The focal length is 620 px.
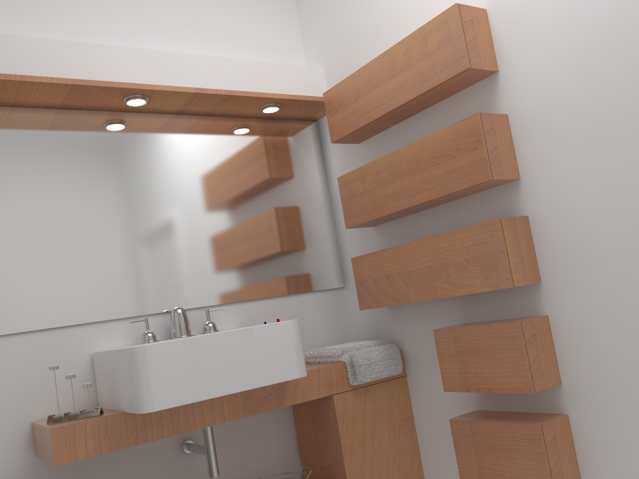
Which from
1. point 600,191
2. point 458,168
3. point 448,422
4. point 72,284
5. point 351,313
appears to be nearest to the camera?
point 600,191

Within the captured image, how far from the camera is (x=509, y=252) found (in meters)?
2.16

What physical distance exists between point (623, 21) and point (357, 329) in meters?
1.80

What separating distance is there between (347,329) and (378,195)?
0.81 metres

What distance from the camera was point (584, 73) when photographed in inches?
80.5

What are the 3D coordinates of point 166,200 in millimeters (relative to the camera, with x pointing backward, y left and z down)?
(-2733, 673, -173)

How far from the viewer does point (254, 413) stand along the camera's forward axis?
7.86 feet

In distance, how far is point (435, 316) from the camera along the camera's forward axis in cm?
267

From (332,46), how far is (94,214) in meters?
1.44

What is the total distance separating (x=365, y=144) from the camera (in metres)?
2.98

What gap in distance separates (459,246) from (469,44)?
2.39 feet

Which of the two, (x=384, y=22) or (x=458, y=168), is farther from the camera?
(x=384, y=22)

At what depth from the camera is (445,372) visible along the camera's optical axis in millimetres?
2418

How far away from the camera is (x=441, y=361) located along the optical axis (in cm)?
243

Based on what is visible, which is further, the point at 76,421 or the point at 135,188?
the point at 135,188

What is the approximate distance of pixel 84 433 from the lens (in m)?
2.04

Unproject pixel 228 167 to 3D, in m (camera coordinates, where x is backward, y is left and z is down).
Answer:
(-2.94, 0.43, -0.34)

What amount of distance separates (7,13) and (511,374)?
94.4 inches

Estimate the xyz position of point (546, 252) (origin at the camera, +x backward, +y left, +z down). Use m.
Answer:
(-2.21, -0.80, 0.05)

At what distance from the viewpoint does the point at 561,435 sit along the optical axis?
213 cm

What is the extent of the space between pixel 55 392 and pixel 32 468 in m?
0.28

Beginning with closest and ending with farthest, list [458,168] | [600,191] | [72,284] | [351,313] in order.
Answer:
[600,191], [458,168], [72,284], [351,313]

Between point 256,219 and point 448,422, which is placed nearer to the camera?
point 448,422
